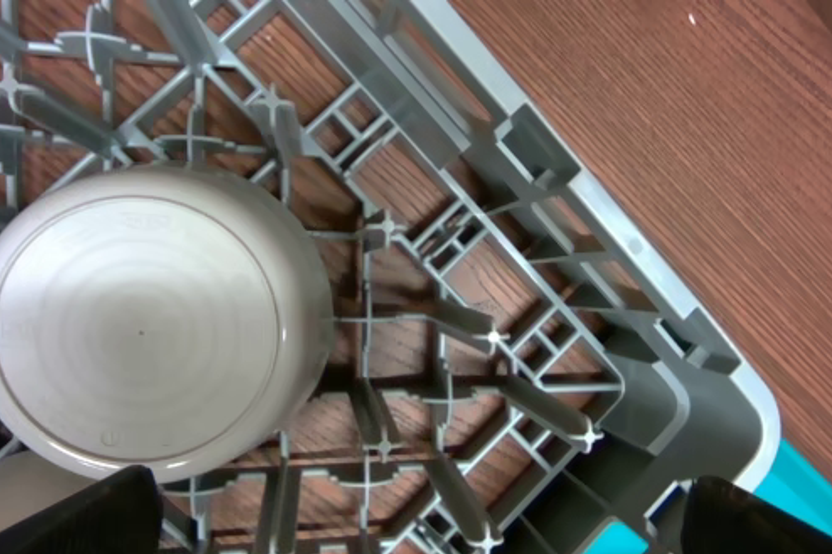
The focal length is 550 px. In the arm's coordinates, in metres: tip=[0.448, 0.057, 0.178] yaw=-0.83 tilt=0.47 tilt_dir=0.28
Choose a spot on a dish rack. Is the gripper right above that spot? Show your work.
Dish rack: pixel (656, 418)
Spot straight below the gripper: (342, 358)
Error right in the picture ≈ 0.143 m
Error up in the picture ≈ -0.025 m
Picture right, in the arm's axes = (cos(yaw), sin(yaw)) = (cos(-0.83), sin(-0.83)) = (0.675, -0.738)
Picture up, in the arm's axes = (-sin(yaw), cos(yaw)) = (0.738, 0.675)
Move = error right × picture right + error up × picture up = 0.143 × (0.675, -0.738) + (-0.025) × (0.738, 0.675) = (0.078, -0.122) m
Goal = tip + move = (0.448, 0.057) + (0.078, -0.122) = (0.526, -0.065) m
Distance to move = √(0.078² + (-0.122)²) = 0.145 m
Lined up (within 0.02 m)? 0.145 ≥ 0.02, so no
